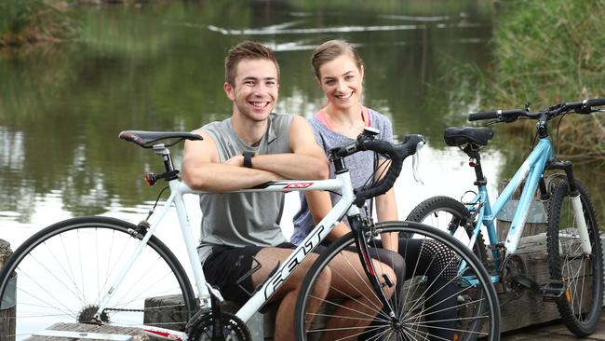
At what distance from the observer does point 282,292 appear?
621cm

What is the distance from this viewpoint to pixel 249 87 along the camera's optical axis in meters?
6.37

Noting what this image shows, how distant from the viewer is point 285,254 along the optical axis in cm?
616

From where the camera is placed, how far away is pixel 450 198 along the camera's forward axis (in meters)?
6.93

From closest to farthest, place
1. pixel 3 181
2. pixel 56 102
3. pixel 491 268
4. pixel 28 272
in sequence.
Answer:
pixel 491 268 < pixel 28 272 < pixel 3 181 < pixel 56 102

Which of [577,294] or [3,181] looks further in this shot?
[3,181]

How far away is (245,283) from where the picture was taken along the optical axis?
6140mm

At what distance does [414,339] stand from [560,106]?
5.40 ft

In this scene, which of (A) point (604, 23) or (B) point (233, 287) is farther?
(A) point (604, 23)

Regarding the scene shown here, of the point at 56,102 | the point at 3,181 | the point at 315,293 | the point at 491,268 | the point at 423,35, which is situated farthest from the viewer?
the point at 423,35

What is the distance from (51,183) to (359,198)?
925cm

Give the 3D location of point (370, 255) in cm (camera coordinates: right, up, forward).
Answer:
(22, -28, 620)

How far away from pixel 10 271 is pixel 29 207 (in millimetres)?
7780

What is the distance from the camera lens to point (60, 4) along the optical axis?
39.7 meters

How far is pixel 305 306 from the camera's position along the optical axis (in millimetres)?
5978

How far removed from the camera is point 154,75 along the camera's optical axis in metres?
28.3

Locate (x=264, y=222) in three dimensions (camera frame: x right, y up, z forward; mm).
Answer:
(-126, -173, 6382)

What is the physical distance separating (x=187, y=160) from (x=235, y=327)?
56 cm

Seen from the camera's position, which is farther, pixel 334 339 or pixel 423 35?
pixel 423 35

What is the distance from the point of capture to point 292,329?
6.14 meters

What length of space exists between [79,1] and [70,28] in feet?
67.4

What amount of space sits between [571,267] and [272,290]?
7.56ft

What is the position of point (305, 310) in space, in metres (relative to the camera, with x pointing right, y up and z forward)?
(0.01, -0.44, 6.00)
